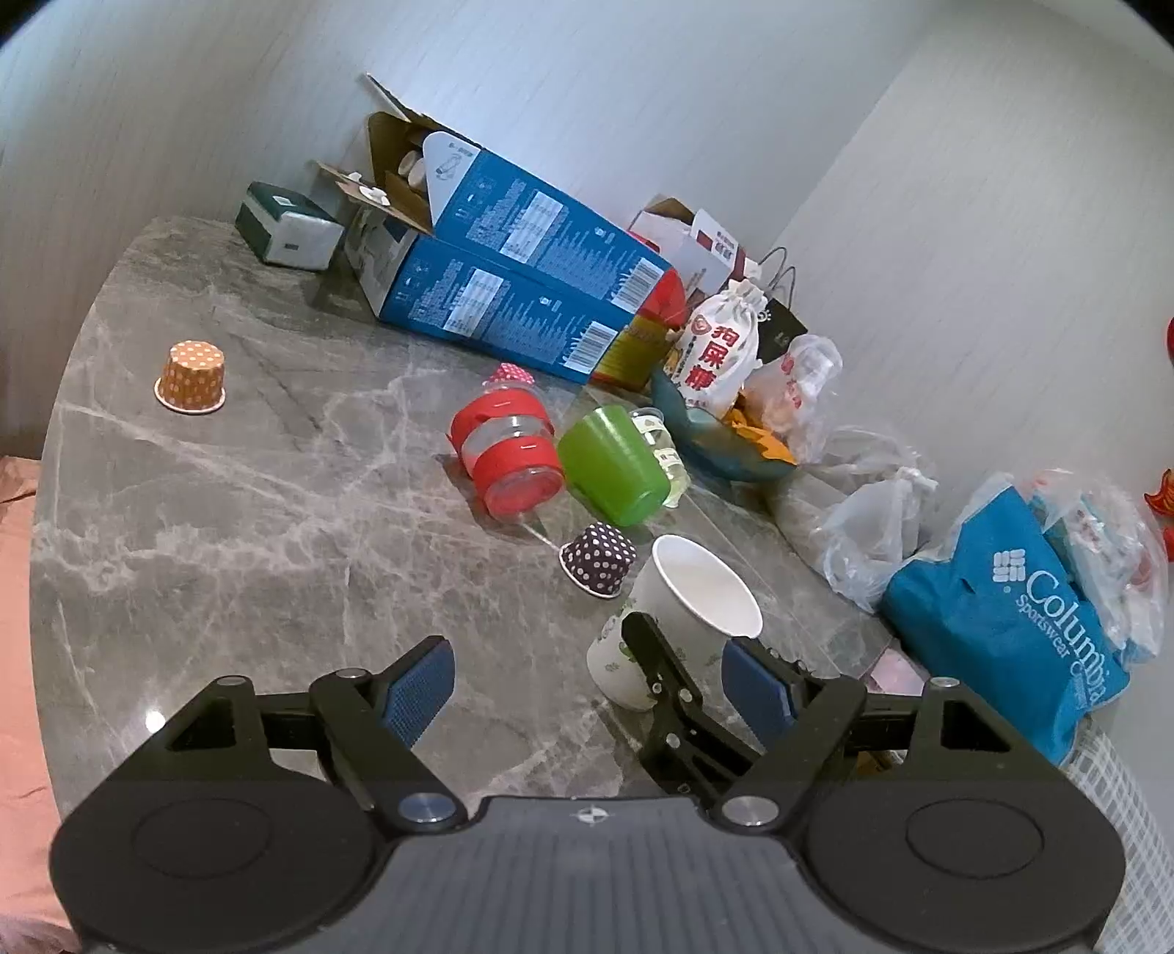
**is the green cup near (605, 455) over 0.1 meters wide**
No

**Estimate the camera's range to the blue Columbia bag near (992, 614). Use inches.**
21.9 inches

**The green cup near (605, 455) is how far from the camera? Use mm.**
430 millimeters

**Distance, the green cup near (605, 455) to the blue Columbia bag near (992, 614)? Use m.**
0.552 meters

